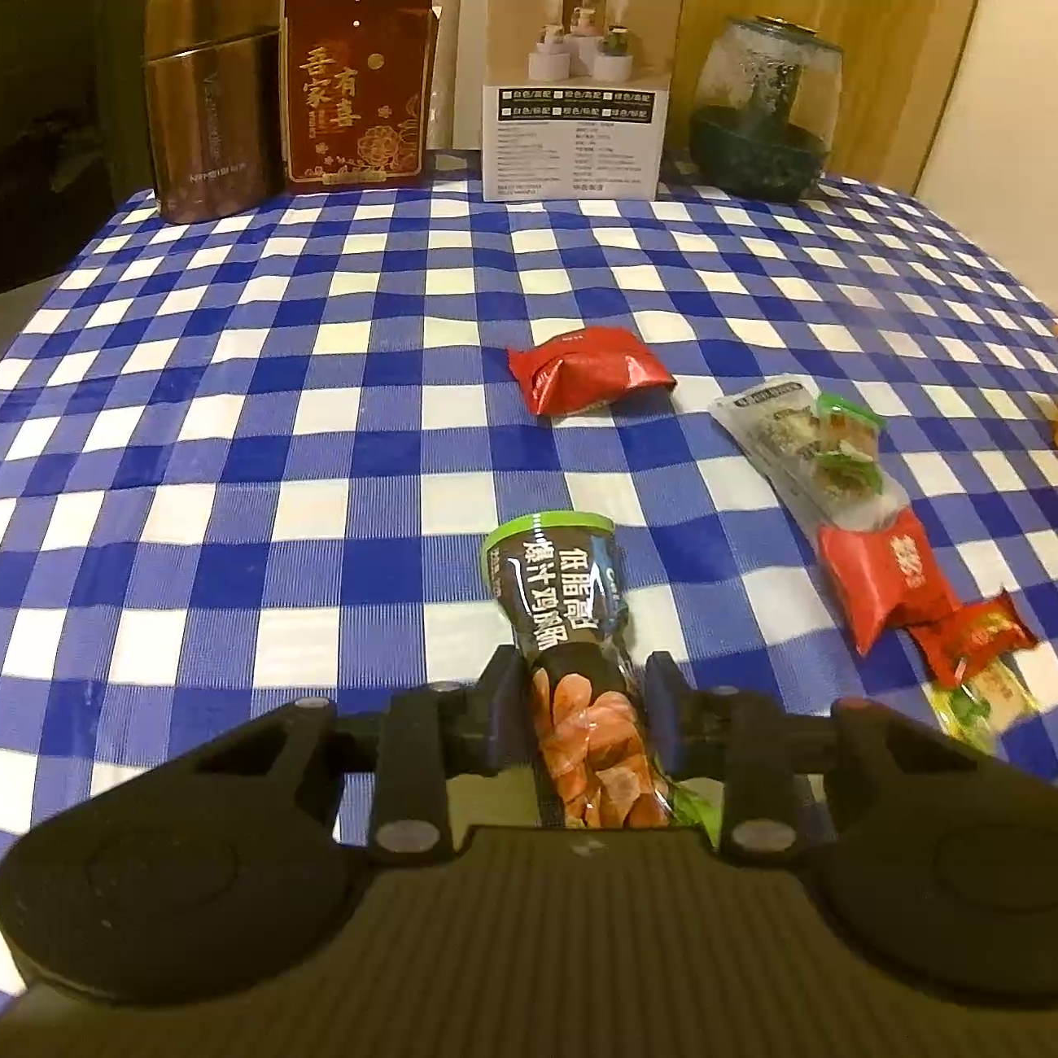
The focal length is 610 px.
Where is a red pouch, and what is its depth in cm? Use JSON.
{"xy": [589, 379], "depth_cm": 24.9}
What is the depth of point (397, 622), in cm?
18.4
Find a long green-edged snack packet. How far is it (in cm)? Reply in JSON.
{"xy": [557, 587], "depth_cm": 17.0}
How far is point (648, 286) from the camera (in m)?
0.335
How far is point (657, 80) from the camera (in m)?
0.347
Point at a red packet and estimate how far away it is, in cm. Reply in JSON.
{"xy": [887, 583], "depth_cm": 18.3}
